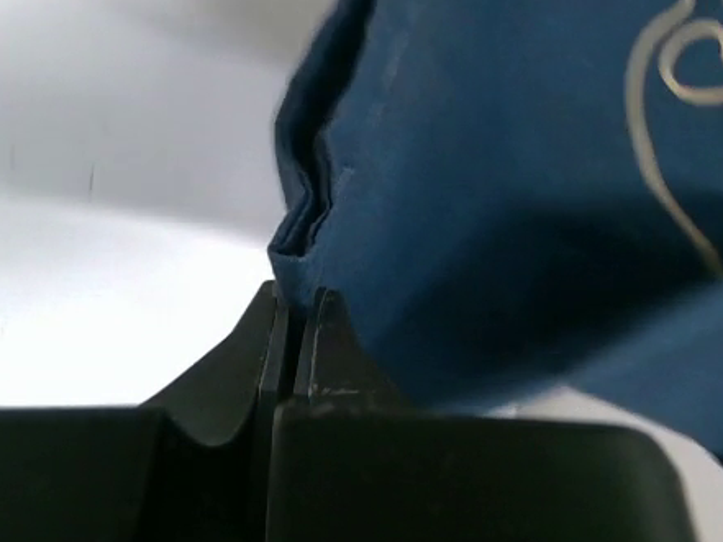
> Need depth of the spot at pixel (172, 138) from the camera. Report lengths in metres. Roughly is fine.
0.37 metres
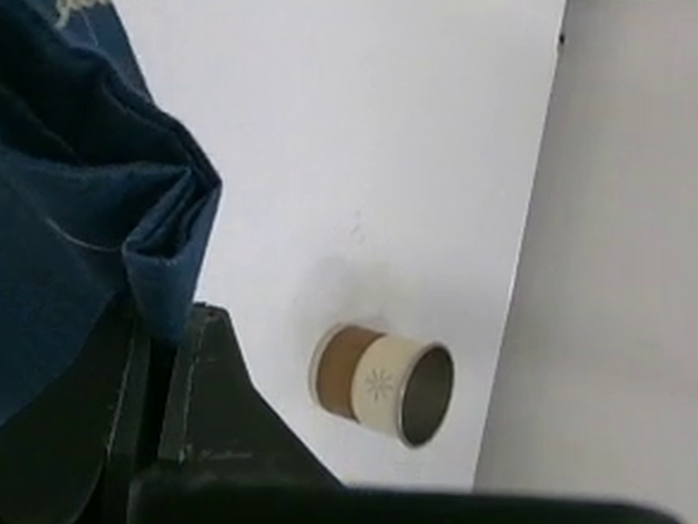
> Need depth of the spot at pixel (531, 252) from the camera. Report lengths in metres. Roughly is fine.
1.03 metres
